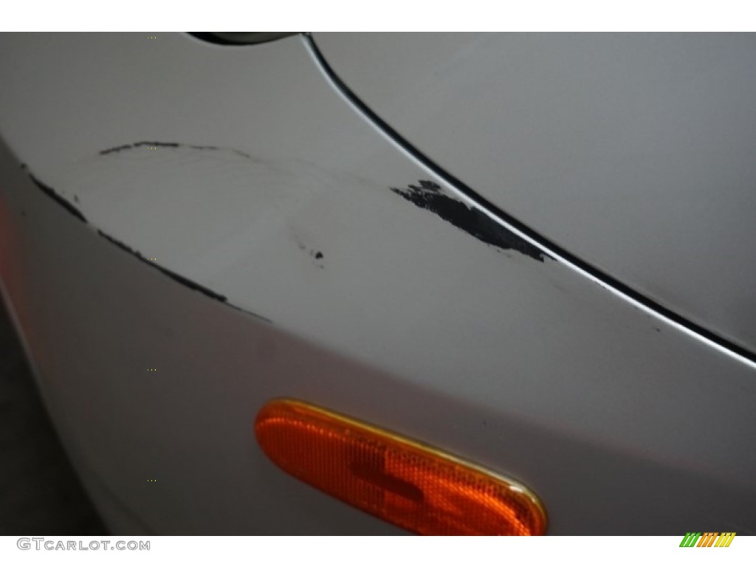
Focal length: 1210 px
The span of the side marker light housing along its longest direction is 11.8 cm.
